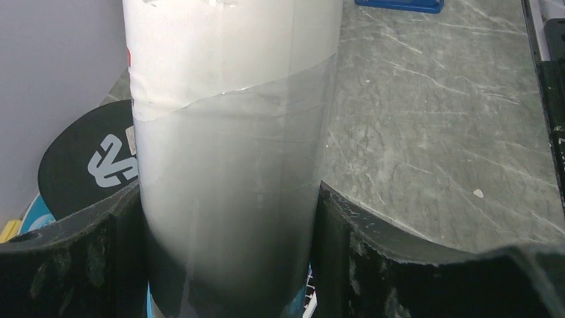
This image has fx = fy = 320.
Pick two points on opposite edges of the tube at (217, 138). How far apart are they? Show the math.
True size: about 5.5 cm
Opposite edges: (136, 138), (321, 138)
Size in pixels = 321 - 136 = 185 px
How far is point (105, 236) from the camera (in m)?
0.085
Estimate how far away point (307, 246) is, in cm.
10.9
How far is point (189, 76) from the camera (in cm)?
8.0
